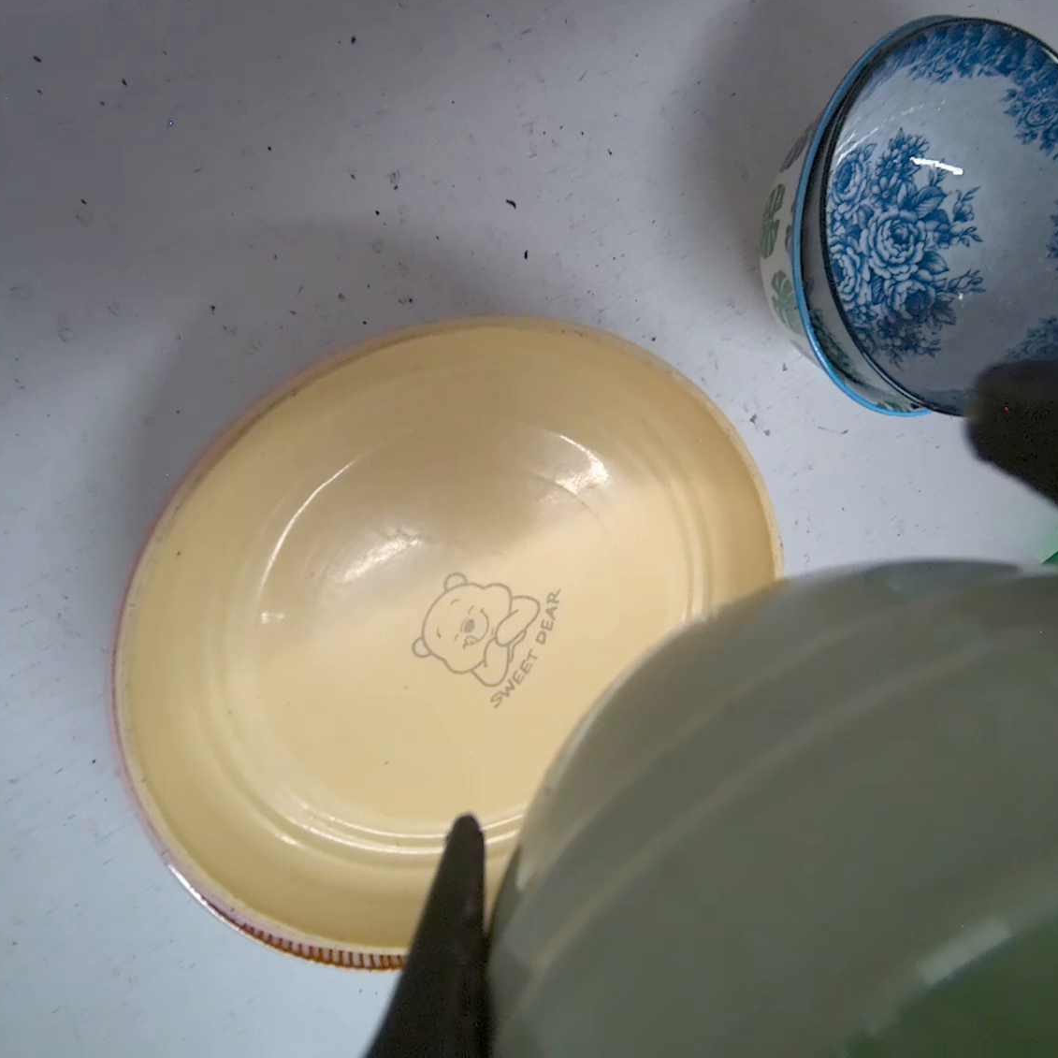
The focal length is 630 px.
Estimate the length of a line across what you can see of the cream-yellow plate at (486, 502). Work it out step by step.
True size ≈ 18.8 cm
Edges: (173, 866), (639, 350)
Size in pixels = √((639 − 173)² + (866 − 350)²) = 695 px
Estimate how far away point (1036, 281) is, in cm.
23.4
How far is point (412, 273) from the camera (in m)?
0.217
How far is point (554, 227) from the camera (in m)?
0.231
